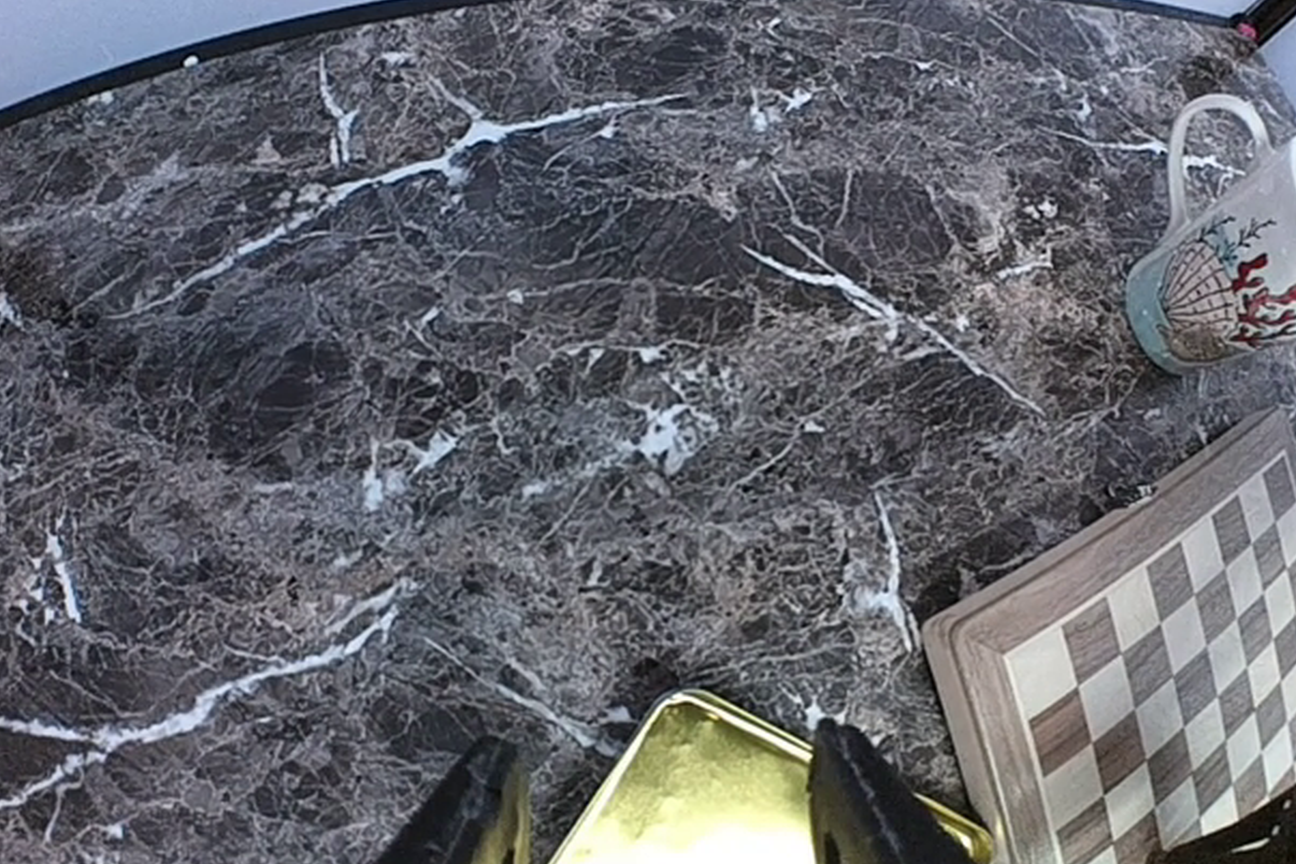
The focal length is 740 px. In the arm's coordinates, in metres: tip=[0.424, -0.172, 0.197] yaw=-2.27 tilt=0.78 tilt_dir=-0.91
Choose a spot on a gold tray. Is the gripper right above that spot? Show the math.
Gold tray: at (701, 807)
Where the gripper would land: (570, 676)
Offset right in the picture: about 0.049 m
Offset up in the picture: about -0.054 m
Picture right, in the arm's axes = (cos(yaw), sin(yaw)) = (cos(-2.27), sin(-2.27)) = (-0.644, -0.765)
Picture up, in the arm's axes = (-sin(yaw), cos(yaw)) = (0.765, -0.644)
Move = offset right * picture right + offset up * picture up = 0.049 * (-0.644, -0.765) + (-0.054) * (0.765, -0.644) = (-0.073, -0.003) m
Goal = tip + move = (0.424, -0.172) + (-0.073, -0.003) = (0.351, -0.175) m
Length of the move = sqrt((-0.073)^2 + (-0.003)^2) = 0.073 m
Lined up (within 0.02 m)? 0.073 >= 0.02, so no
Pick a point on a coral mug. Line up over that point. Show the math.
Coral mug: at (1256, 274)
Where the gripper would land: (570, 676)
Offset right in the picture: about 0.306 m
Offset up in the picture: about 0.149 m
Picture right, in the arm's axes = (cos(yaw), sin(yaw)) = (cos(-2.27), sin(-2.27)) = (-0.644, -0.765)
Picture up, in the arm's axes = (-sin(yaw), cos(yaw)) = (0.765, -0.644)
Move = offset right * picture right + offset up * picture up = 0.306 * (-0.644, -0.765) + 0.149 * (0.765, -0.644) = (-0.083, -0.330) m
Goal = tip + move = (0.424, -0.172) + (-0.083, -0.330) = (0.341, -0.502) m
Length of the move = sqrt((-0.083)^2 + (-0.330)^2) = 0.340 m
Lined up already (within 0.02 m)? 0.340 >= 0.02, so no
